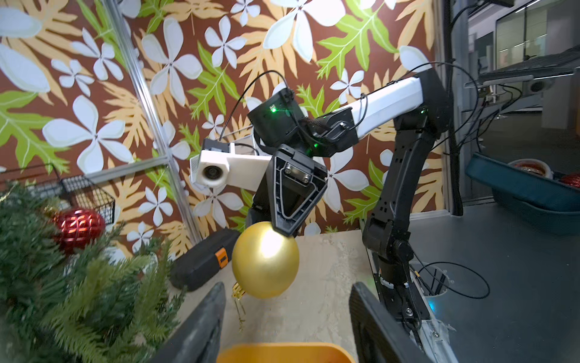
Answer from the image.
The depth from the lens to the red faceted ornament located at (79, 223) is 24 cm.
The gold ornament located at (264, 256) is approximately 6 cm in width.
